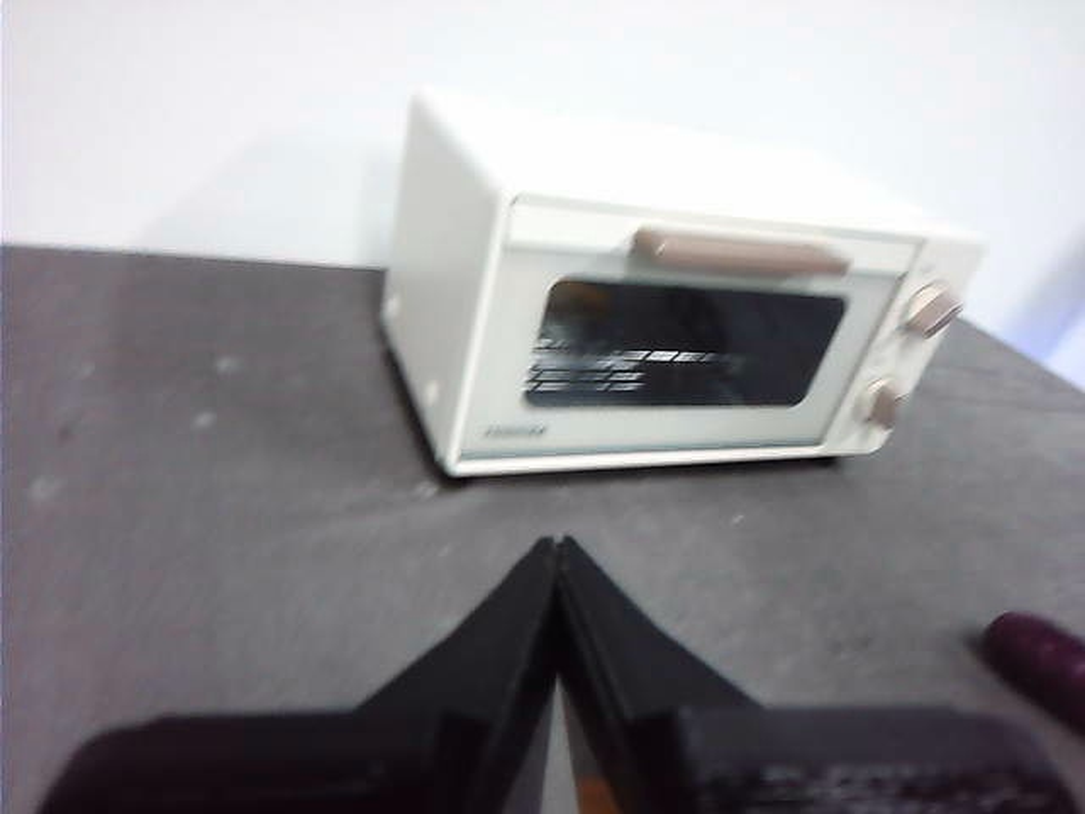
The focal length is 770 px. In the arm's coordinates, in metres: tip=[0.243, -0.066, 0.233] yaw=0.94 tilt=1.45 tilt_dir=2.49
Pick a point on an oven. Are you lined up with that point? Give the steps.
Oven: at (678, 306)
Where the gripper would land if lowered straight down: below the picture
Error right in the picture ≈ 0.088 m
Error up in the picture ≈ 0.344 m
Picture right, in the arm's axes = (cos(yaw), sin(yaw)) = (cos(0.94), sin(0.94)) = (0.590, 0.808)
Picture up, in the arm's axes = (-sin(yaw), cos(yaw)) = (-0.808, 0.590)
Move = error right × picture right + error up × picture up = 0.088 × (0.590, 0.808) + 0.344 × (-0.808, 0.590) = (-0.226, 0.274) m
Goal = tip + move = (0.243, -0.066) + (-0.226, 0.274) = (0.017, 0.208) m
Length of the move = √((-0.226)² + 0.274²) = 0.355 m
Lined up (within 0.02 m)? 0.355 ≥ 0.02, so no
